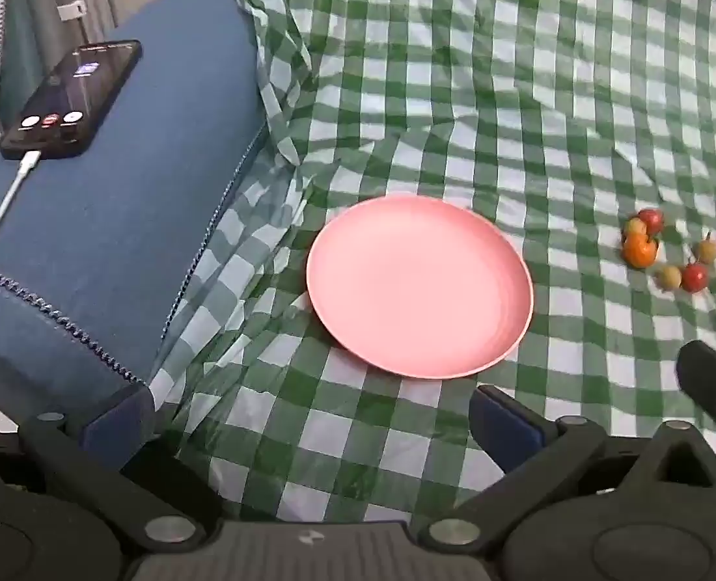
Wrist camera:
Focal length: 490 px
the depth at the point at (247, 93), in inches? Answer: approximately 17.4 inches
Please tell me the depth of the point at (15, 172) as seen from the camera. Give it in inches. Answer: approximately 10.3 inches
Is it the case that the point at (286, 441) lies farther from the camera than the point at (401, 261)? Yes or no? Answer: no
Estimate the distance from the camera to the point at (36, 213). Give it in inches. Answer: approximately 9.9 inches
Depth to the point at (211, 239), please. Give it in inches. Answer: approximately 16.1 inches
Along the viewing direction, how far away is the point at (220, 6), in inches? Answer: approximately 18.2 inches
